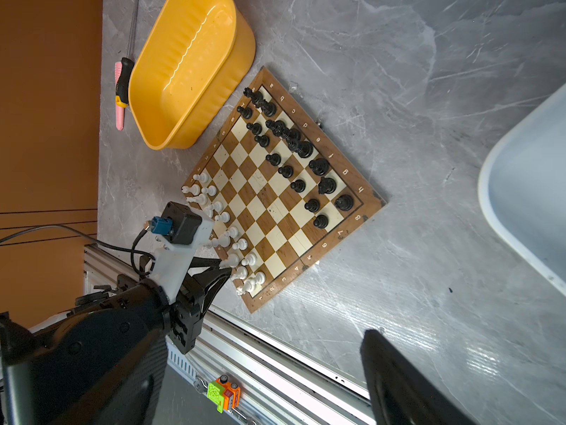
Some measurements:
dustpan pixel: no dustpan in view
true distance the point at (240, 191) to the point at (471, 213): 27.1 centimetres
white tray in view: Y
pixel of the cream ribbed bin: cream ribbed bin not visible
